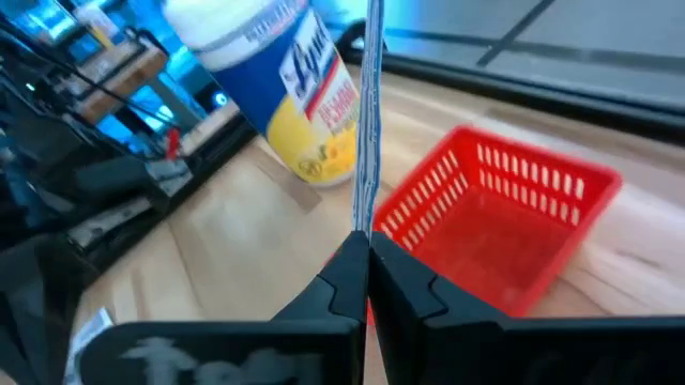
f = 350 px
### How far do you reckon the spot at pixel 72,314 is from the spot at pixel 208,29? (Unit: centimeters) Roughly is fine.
approximately 20cm

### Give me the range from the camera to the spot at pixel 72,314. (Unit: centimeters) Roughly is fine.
approximately 20cm

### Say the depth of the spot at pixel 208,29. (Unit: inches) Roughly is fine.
approximately 10in

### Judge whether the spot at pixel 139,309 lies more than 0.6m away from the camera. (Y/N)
N

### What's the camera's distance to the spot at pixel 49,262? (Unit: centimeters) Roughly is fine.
approximately 20cm

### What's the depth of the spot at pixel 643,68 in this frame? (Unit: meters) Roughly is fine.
approximately 1.24m

